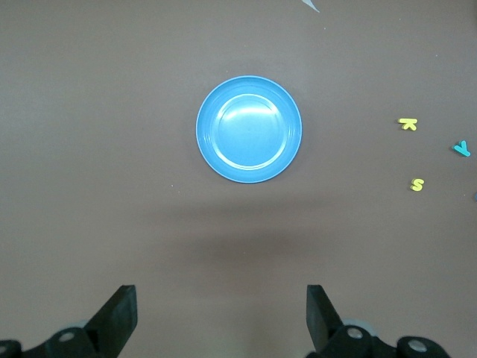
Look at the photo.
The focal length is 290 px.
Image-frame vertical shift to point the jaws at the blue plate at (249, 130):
Up
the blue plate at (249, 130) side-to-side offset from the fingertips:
Right: 2.6 cm
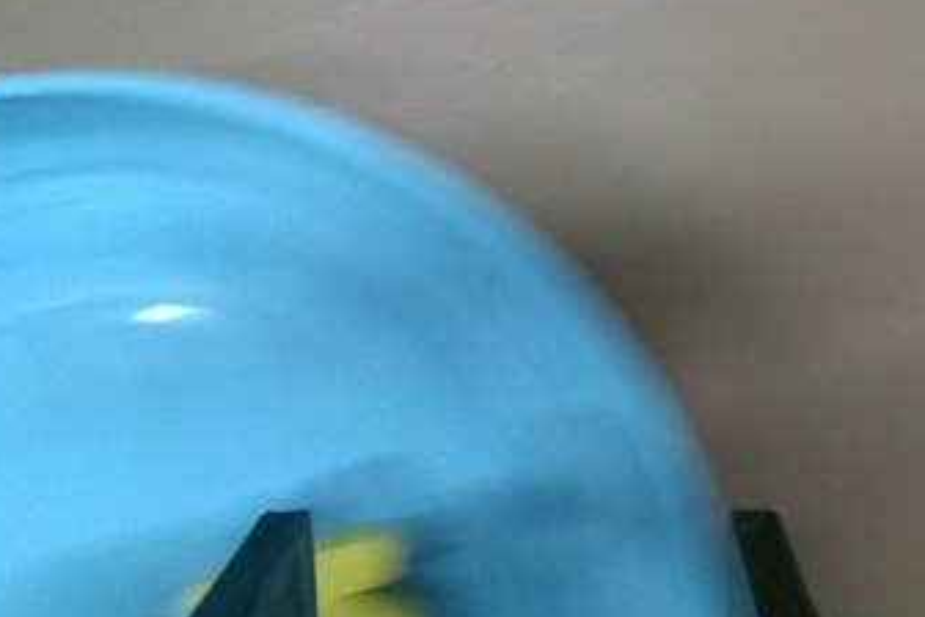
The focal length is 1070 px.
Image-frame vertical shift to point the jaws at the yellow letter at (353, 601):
Down
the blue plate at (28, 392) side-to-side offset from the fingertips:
Left: 8.4 cm
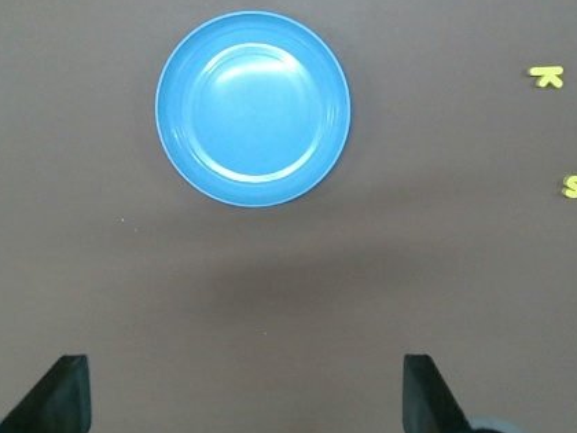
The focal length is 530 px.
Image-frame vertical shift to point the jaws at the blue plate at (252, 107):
Up
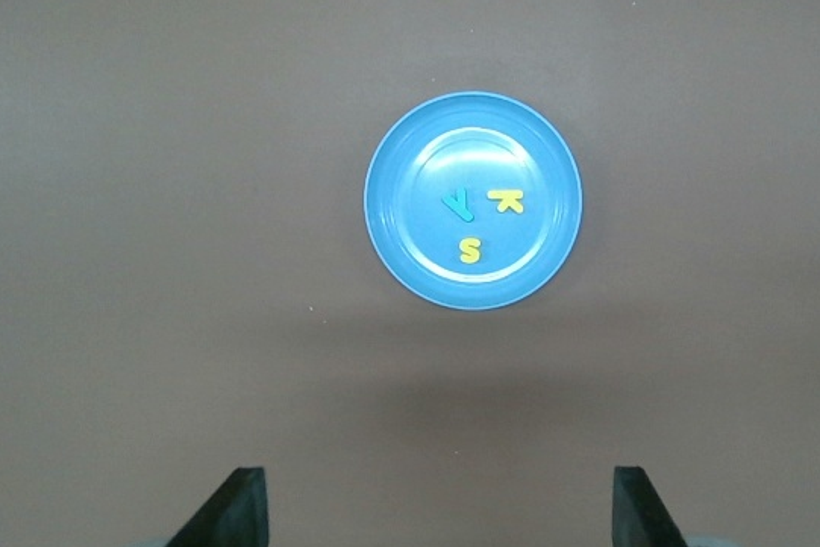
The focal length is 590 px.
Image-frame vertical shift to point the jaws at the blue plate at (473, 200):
Up
